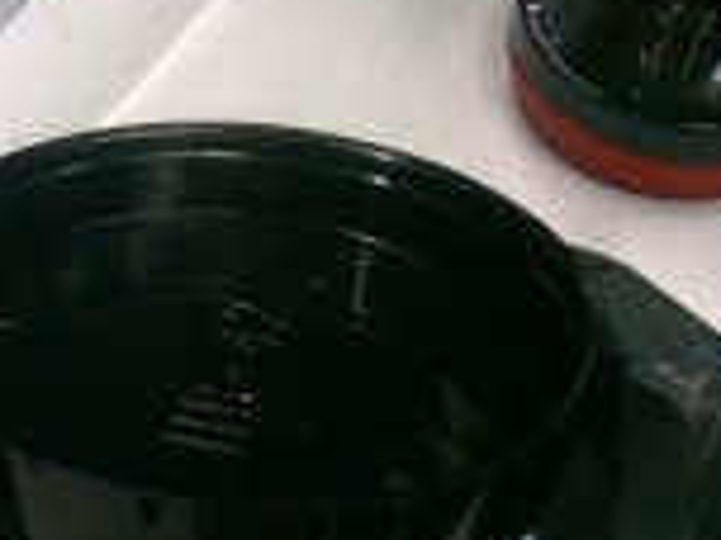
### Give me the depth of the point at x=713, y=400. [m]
0.065 meters

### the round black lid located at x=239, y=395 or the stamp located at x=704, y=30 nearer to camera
The round black lid

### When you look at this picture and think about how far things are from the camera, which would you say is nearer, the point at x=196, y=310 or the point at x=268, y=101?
The point at x=196, y=310

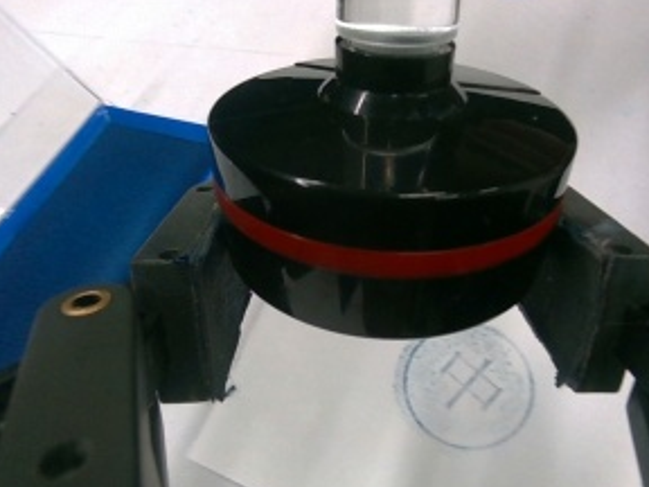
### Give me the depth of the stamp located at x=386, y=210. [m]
0.053 meters

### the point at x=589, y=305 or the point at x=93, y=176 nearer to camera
The point at x=589, y=305

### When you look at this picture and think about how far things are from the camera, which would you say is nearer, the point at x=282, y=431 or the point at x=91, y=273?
The point at x=282, y=431

